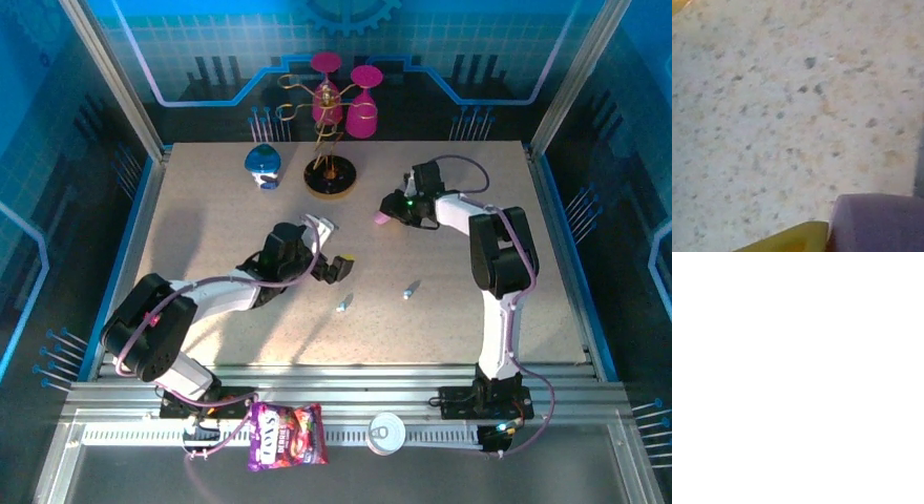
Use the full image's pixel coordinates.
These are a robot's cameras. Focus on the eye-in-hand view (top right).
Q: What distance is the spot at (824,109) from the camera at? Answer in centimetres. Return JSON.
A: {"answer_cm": 14.6}
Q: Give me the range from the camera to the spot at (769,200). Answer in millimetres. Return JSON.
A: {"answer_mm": 171}
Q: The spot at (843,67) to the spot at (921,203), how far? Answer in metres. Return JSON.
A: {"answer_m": 0.058}
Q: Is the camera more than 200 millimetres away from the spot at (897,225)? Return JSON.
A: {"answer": false}
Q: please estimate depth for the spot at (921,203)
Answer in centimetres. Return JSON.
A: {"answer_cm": 9.1}
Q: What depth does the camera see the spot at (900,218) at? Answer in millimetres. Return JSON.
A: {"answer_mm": 86}
